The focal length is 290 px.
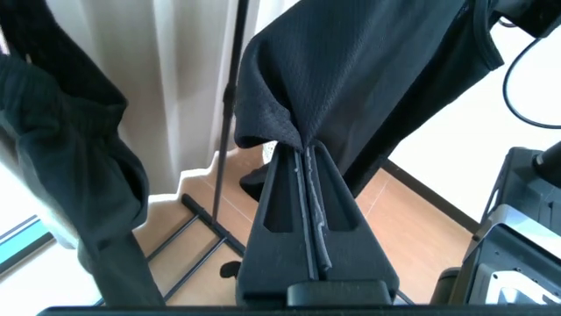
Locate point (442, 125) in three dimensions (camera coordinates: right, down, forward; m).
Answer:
(0.806, -0.160, 1.381)

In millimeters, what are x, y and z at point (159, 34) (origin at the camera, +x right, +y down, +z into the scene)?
(-286, -298, 678)

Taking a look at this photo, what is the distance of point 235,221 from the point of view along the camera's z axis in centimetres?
134.7

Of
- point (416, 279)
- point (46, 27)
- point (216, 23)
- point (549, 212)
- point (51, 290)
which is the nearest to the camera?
point (46, 27)

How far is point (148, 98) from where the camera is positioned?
31.31 inches

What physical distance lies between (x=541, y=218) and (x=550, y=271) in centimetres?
9.4

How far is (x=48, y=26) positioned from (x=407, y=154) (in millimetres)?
1608

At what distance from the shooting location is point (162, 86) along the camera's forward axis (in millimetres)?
804

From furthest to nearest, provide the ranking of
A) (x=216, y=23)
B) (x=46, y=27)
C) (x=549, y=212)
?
1. (x=216, y=23)
2. (x=549, y=212)
3. (x=46, y=27)

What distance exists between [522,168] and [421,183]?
108.5cm

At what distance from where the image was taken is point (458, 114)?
130.9 cm

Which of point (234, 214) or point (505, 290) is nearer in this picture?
point (505, 290)

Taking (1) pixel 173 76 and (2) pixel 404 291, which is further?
(2) pixel 404 291

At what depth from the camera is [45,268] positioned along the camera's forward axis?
108.5 centimetres

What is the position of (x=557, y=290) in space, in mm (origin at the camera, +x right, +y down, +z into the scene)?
(438, 207, 442)

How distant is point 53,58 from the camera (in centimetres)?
36.0

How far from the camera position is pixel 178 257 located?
1197mm

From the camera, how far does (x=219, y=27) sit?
2.622ft

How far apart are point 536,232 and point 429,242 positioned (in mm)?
1092

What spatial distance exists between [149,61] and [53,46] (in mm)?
370

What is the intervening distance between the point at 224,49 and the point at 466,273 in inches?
32.50

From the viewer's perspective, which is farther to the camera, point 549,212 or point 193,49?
point 193,49

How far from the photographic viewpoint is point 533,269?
0.462 metres
